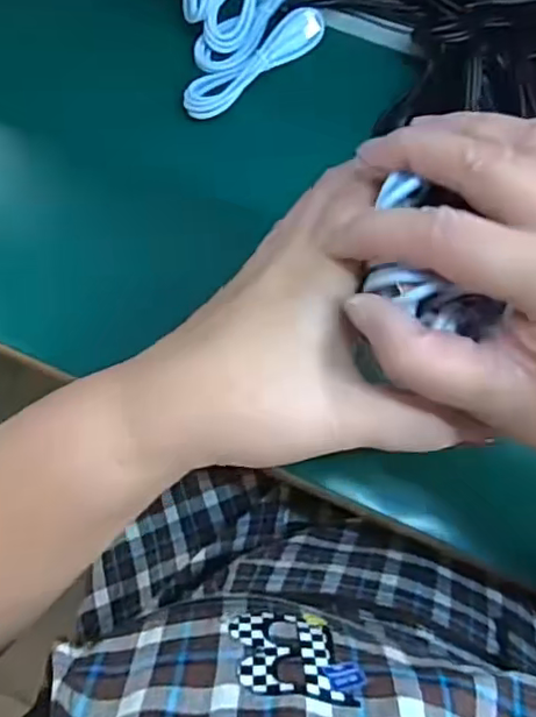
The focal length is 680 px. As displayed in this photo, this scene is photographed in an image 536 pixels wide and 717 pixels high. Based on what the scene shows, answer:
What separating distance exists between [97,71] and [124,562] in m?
0.366

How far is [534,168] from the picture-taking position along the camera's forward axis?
0.681ft

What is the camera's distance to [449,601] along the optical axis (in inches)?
16.58

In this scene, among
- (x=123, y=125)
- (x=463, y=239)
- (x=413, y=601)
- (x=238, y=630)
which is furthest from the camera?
(x=123, y=125)

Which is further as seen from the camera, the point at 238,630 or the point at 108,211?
the point at 108,211

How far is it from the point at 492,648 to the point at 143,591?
0.252 meters

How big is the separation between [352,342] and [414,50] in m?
0.291

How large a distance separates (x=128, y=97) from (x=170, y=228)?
10.5 centimetres

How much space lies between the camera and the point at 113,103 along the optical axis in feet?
1.600

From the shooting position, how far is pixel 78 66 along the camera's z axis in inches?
18.73

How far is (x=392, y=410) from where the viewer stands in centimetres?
24.5

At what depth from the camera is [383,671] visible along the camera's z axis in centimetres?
25.8

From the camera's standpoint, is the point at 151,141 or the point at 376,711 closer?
the point at 376,711

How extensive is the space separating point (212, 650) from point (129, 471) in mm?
72

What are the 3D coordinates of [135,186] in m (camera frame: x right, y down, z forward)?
(-0.103, -0.135, 0.513)

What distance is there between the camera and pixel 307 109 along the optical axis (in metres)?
0.507

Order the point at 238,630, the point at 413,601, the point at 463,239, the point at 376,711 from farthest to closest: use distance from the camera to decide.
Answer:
the point at 413,601
the point at 238,630
the point at 376,711
the point at 463,239

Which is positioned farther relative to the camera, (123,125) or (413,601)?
(123,125)

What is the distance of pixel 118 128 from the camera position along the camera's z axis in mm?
494

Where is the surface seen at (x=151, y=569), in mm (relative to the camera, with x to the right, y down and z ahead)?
(-86, 153, 535)

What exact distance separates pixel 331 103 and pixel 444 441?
34.7cm

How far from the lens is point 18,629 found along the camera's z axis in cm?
30.1

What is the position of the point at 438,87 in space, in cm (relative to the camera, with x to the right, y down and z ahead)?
(11.9, -18.8, 44.6)
